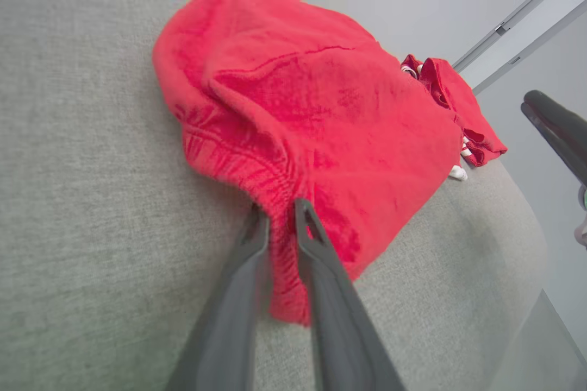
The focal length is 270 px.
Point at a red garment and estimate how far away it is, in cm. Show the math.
Pixel: (313, 125)
Opposite edges: (166, 25), (391, 241)
Span in pixels = √((391 − 166)² + (241 − 25)²) = 312 px
Real span ≈ 17.8 cm
Distance from the camera = focal length × real span / span in pixels = 270 × 17.8 / 312 = 15.4 cm
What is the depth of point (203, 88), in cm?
12.0
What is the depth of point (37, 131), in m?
0.110
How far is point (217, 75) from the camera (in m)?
0.119
